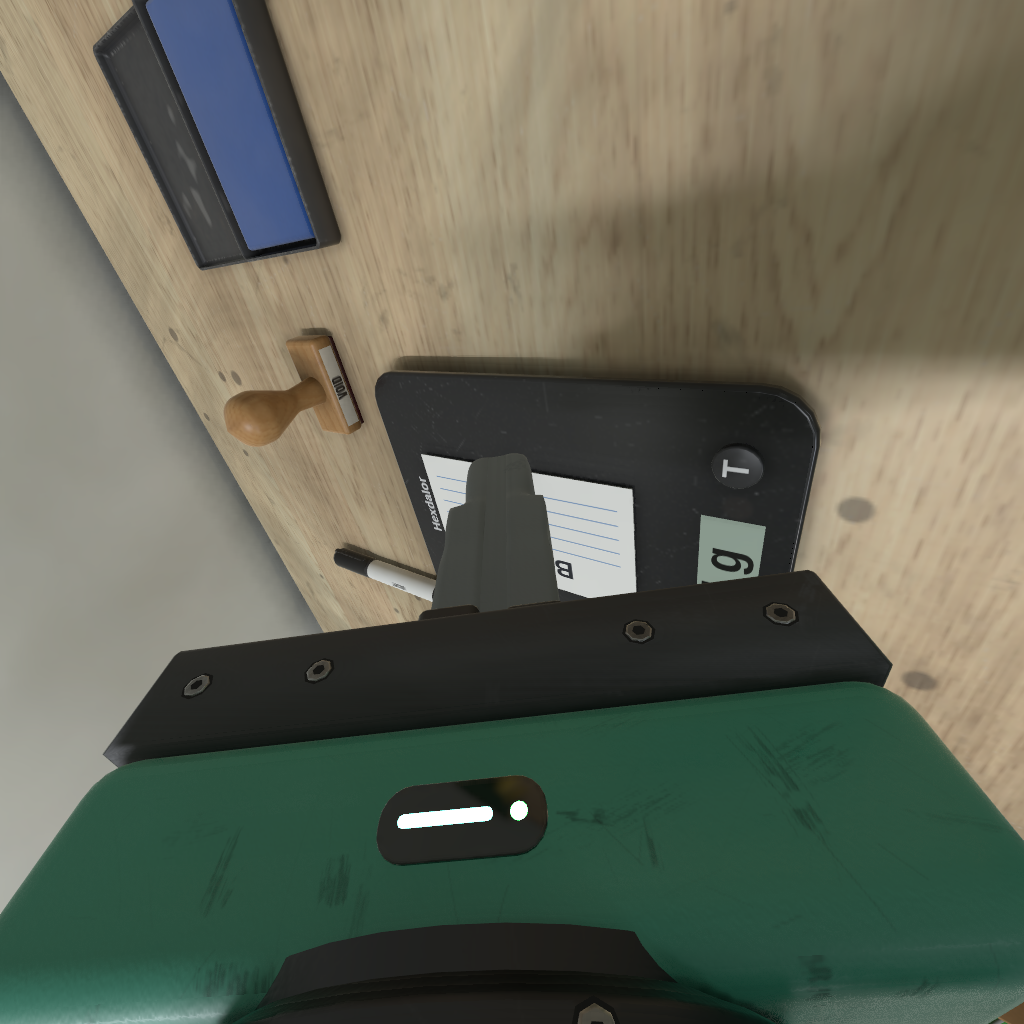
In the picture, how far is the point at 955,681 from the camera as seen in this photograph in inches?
7.57

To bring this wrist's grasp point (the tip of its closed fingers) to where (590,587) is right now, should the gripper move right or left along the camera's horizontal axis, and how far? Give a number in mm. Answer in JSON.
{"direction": "right", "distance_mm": 46}

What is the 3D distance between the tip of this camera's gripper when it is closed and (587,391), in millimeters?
58

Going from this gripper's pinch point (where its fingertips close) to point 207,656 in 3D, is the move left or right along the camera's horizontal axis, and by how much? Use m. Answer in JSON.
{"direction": "left", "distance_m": 0.050}

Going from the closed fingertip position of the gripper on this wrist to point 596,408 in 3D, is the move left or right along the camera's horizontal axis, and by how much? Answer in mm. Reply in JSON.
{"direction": "right", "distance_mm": 38}

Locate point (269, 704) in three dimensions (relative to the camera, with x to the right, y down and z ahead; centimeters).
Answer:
(-3.7, 2.9, 7.1)

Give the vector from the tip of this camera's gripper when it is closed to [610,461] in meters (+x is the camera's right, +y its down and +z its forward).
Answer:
(0.046, -0.011, 0.040)

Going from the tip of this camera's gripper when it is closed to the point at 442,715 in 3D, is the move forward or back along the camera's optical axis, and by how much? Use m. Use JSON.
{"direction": "back", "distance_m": 0.100}

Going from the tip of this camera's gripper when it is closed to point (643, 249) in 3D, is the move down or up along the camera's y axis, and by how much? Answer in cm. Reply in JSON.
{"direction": "up", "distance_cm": 8.3}

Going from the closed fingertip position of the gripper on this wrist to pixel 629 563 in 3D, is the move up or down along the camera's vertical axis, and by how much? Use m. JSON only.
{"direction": "down", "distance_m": 0.036}

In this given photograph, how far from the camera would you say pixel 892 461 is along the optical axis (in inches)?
6.36

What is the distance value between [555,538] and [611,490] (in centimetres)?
5.0

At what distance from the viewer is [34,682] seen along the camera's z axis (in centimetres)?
42.3

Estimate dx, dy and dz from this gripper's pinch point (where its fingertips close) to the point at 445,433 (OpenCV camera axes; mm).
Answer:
(-33, -31, 89)

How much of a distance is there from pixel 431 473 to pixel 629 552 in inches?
4.84

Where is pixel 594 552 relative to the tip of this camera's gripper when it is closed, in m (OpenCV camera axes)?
(0.045, 0.031, 0.073)

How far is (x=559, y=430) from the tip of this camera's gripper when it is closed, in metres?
0.058

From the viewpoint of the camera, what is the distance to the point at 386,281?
9.50 inches

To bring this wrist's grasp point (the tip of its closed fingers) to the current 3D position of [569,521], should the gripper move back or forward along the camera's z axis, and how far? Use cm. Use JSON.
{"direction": "forward", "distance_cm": 7.0}

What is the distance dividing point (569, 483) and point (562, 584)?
7.0 cm
